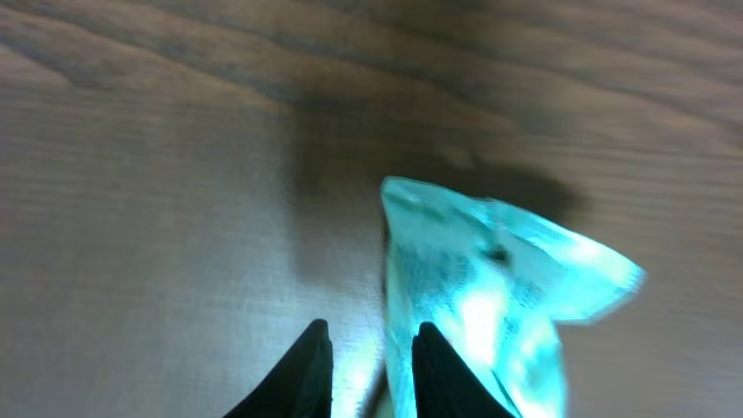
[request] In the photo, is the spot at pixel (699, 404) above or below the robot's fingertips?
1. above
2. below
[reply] 2
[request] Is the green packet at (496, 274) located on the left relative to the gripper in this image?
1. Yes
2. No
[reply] 2
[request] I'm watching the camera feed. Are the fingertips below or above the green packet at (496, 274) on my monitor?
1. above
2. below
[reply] 2
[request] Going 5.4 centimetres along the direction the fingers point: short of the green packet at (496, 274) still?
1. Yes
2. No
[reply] 2
